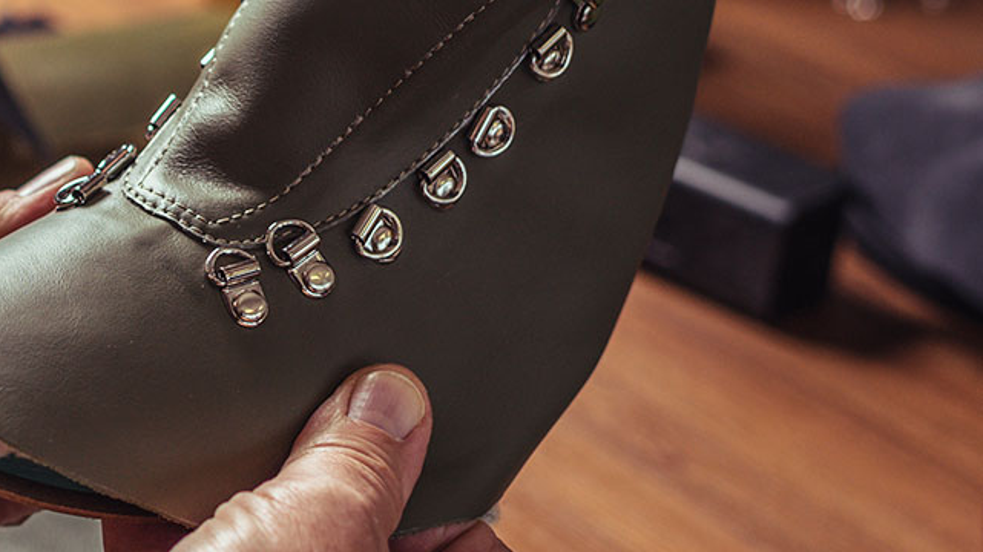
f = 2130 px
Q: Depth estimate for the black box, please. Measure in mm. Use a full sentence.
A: Along the camera's viewing axis, the black box is 713mm out.
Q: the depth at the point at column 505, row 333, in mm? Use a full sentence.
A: The point at column 505, row 333 appears at a camera distance of 504mm.
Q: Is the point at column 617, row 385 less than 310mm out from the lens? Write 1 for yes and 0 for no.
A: 0
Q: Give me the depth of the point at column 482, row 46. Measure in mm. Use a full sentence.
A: The depth of the point at column 482, row 46 is 485mm.
